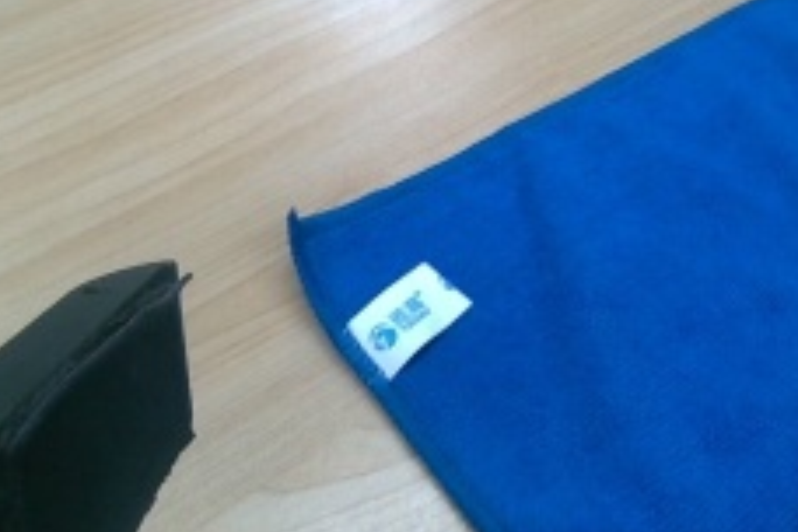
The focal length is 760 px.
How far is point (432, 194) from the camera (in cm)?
25.1
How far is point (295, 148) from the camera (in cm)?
26.1
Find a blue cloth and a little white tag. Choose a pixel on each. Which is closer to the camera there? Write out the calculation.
Blue cloth: at (656, 225), depth ≈ 25.0 cm
Little white tag: at (411, 313), depth ≈ 22.4 cm
Comparison: 22.4 < 25.0
Closer: little white tag
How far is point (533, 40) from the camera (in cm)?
29.8
